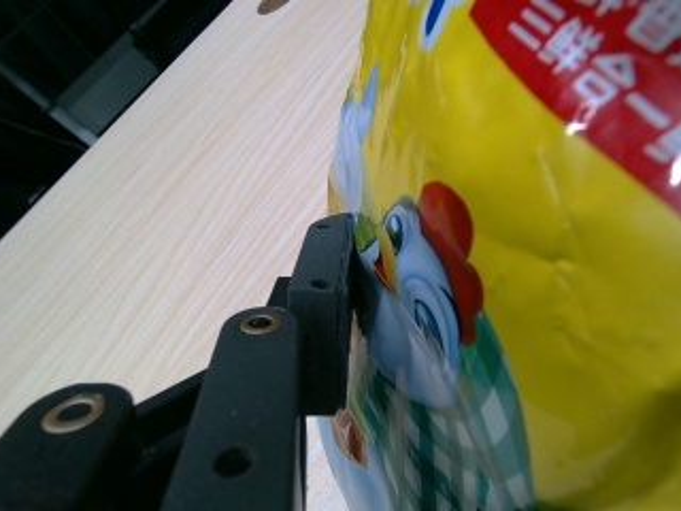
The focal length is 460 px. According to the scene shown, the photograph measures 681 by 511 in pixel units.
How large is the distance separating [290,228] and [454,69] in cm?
20.8

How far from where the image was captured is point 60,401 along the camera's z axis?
6.7 centimetres

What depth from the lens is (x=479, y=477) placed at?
0.065 meters

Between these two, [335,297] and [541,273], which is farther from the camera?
[335,297]

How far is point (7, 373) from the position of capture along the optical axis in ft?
1.061

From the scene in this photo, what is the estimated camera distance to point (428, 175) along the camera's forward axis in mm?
65

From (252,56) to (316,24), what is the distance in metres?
0.064

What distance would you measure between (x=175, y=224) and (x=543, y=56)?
0.997 feet

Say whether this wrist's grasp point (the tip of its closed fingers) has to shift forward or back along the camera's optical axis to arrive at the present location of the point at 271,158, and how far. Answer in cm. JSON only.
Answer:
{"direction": "forward", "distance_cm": 20.0}

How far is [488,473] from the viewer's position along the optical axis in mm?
63

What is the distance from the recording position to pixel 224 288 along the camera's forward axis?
10.34 inches

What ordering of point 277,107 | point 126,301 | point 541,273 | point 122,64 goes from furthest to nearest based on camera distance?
point 122,64, point 277,107, point 126,301, point 541,273

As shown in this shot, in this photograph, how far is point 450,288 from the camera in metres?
0.064

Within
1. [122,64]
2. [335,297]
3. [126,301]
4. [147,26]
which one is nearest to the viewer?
[335,297]

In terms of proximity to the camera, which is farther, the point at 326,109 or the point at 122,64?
the point at 122,64

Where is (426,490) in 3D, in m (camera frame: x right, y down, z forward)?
(0.015, 0.042, 0.081)

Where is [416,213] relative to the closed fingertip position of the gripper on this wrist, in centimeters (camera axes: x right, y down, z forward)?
(-0.9, -0.8, -4.0)

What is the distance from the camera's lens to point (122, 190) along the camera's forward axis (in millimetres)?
389

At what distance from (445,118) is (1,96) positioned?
1.986 meters

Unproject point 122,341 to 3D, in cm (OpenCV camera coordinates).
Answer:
(-12.7, 5.0, 28.2)

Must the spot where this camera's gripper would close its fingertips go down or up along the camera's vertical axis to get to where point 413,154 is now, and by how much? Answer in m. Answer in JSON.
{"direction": "up", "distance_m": 0.017}

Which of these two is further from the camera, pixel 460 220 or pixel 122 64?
pixel 122 64

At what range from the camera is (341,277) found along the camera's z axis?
9.0cm

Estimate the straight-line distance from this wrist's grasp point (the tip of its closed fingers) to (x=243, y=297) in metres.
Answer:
0.159

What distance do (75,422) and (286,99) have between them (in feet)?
1.020

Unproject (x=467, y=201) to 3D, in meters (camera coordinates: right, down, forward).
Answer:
(0.016, -0.007, 0.059)

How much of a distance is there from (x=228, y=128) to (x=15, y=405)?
0.747ft
